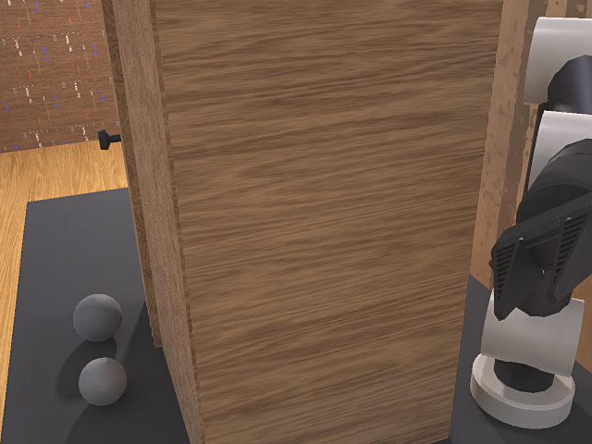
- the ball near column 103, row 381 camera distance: 28 inches
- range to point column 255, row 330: 20 inches
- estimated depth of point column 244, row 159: 18 inches
